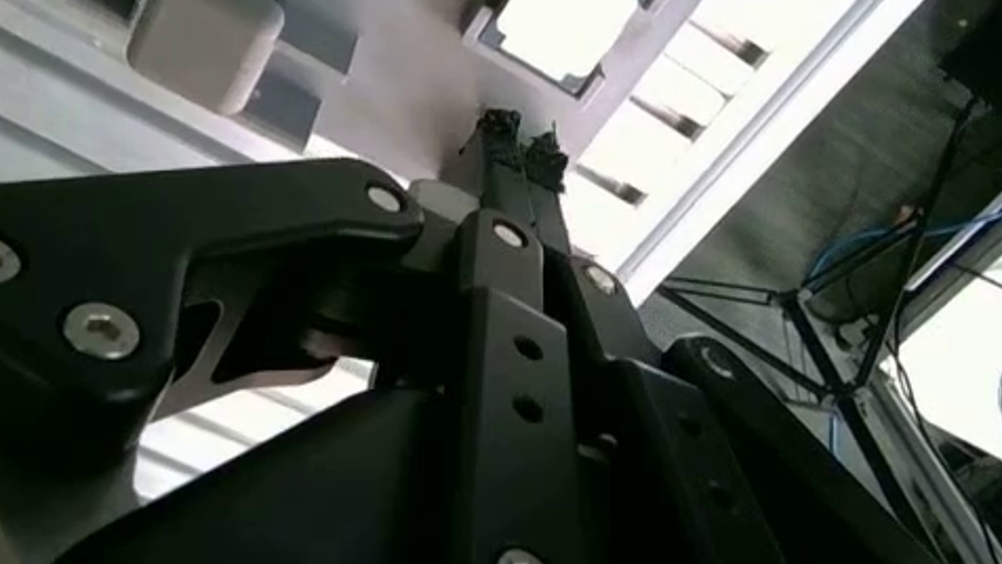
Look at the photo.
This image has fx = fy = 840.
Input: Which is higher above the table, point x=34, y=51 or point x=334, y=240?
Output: point x=334, y=240
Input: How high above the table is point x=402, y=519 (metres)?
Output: 0.285 metres
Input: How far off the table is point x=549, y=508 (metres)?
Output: 0.284 metres
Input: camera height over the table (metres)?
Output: 0.333 metres
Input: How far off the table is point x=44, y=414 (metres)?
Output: 0.284 metres
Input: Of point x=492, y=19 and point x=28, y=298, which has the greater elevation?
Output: point x=28, y=298
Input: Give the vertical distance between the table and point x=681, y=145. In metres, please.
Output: 0.000 metres
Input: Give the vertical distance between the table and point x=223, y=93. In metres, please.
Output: 0.147 metres
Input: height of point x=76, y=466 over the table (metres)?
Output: 0.284 metres
